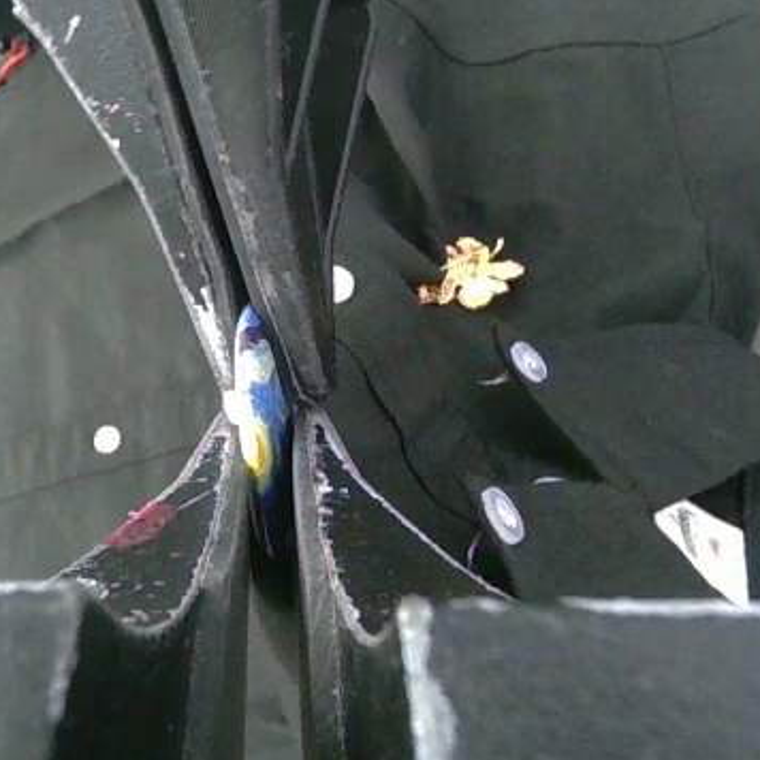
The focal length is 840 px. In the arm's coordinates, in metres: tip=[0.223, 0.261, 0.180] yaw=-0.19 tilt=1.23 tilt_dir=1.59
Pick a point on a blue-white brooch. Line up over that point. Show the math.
Blue-white brooch: at (252, 408)
Going straight down, the gripper lands at: (522, 498)
Offset right in the picture ≈ 0.011 m (measured parallel to the ground, though from here the point appears left of the landing spot)
Offset up in the picture ≈ -0.002 m
Picture right, in the arm's axes = (cos(yaw), sin(yaw)) = (cos(-0.19), sin(-0.19)) = (0.982, -0.189)
Picture up, in the arm's axes = (-sin(yaw), cos(yaw)) = (0.189, 0.982)
Move = offset right × picture right + offset up × picture up = 0.011 × (0.982, -0.189) + (-0.002) × (0.189, 0.982) = (0.010, -0.004) m
New position = tip + move = (0.223, 0.261) + (0.010, -0.004) = (0.233, 0.257) m
Distance to move = √(0.010² + (-0.004)²) = 0.011 m
Lined up already (within 0.02 m)? 0.011 < 0.02, so yes
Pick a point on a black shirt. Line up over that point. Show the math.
Black shirt: at (43, 285)
Going straight down, the gripper lands at: (522, 498)
Offset right in the picture ≈ -0.241 m
Offset up in the picture ≈ 0.118 m
Picture right, in the arm's axes = (cos(yaw), sin(yaw)) = (cos(-0.19), sin(-0.19)) = (0.982, -0.189)
Picture up, in the arm's axes = (-sin(yaw), cos(yaw)) = (0.189, 0.982)
Move = offset right × picture right + offset up × picture up = -0.241 × (0.982, -0.189) + 0.118 × (0.189, 0.982) = (-0.214, 0.161) m
New position = tip + move = (0.223, 0.261) + (-0.214, 0.161) = (0.009, 0.422) m
Distance to move = √((-0.214)² + 0.161²) = 0.268 m
Lined up already (within 0.02 m)? 0.268 ≥ 0.02, so no
